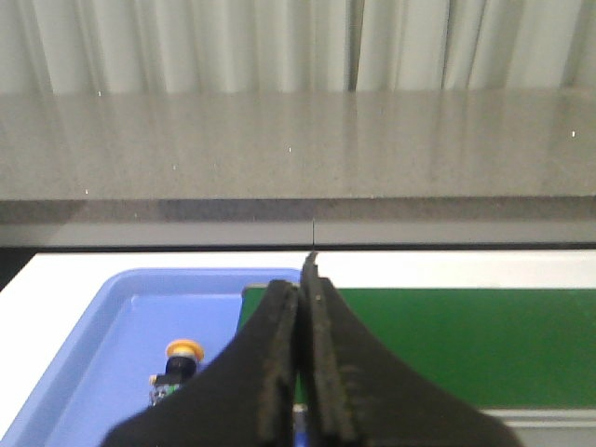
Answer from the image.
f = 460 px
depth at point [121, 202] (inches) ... 25
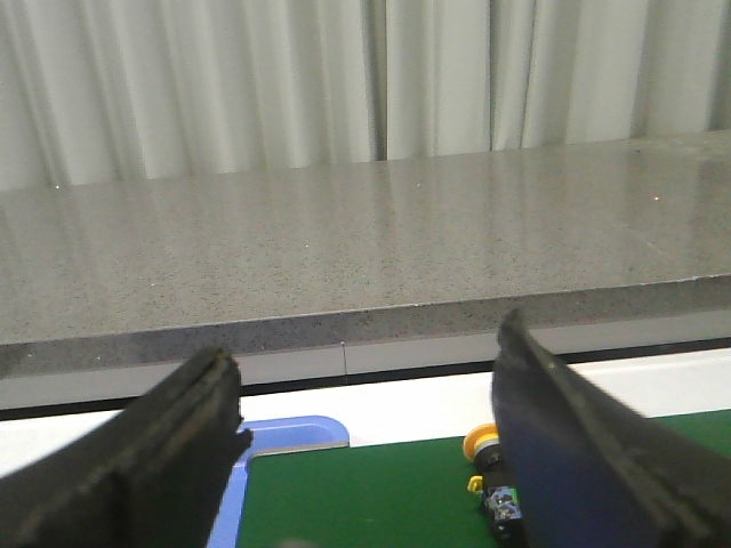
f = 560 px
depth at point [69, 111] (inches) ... 43
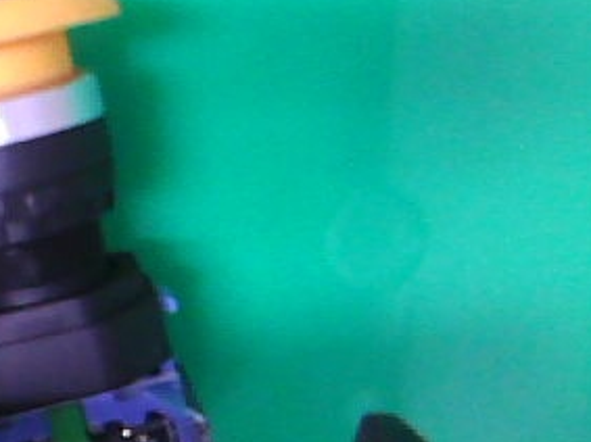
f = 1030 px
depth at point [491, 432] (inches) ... 7
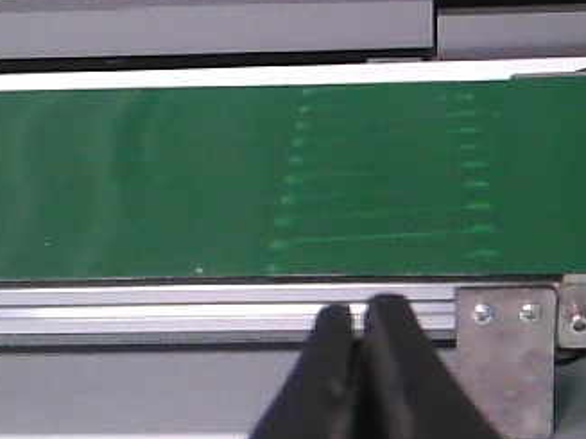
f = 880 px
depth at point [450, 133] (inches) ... 15
